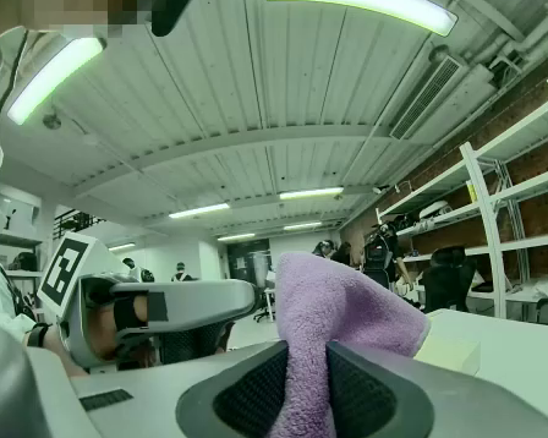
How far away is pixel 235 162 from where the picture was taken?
3.063 meters

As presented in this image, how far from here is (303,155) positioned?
3068 mm

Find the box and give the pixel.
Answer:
[455, 354]

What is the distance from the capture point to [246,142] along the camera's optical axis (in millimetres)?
2359

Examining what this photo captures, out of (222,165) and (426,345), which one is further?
(222,165)

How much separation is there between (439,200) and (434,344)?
2.766m

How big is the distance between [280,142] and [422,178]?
243.9 cm

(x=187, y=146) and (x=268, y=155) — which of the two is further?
(x=268, y=155)

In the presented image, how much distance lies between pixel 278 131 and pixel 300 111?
14.69 inches

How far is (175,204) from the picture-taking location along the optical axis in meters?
4.148

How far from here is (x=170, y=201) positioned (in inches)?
155.88

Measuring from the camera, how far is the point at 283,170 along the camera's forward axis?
348.1 centimetres

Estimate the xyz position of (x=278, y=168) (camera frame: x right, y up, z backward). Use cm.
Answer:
(6.5, 92.5, -338.1)

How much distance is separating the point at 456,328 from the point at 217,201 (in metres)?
4.509

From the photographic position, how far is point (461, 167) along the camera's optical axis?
1.276 m

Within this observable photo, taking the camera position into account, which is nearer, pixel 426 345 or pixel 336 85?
pixel 426 345

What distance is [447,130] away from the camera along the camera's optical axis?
69.21 inches

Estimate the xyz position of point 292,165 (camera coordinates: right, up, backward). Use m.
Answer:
(0.326, 0.971, -3.344)

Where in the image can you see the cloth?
(324,306)
